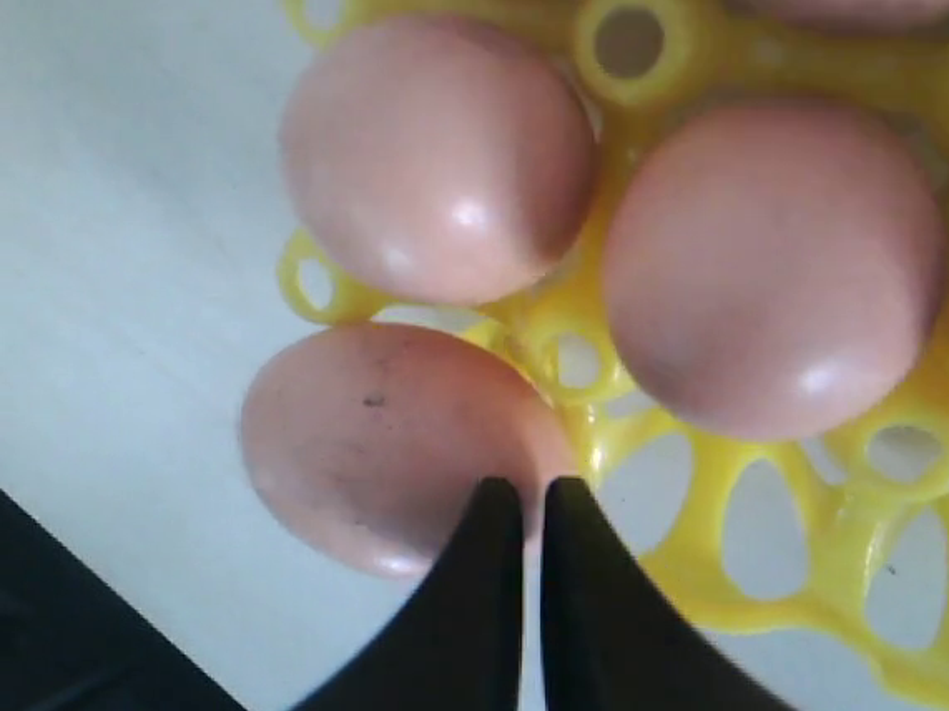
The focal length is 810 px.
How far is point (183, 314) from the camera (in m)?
0.218
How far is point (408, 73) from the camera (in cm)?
10.2
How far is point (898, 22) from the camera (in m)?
0.096
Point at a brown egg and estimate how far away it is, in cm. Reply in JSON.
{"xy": [437, 140], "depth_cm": 10.1}
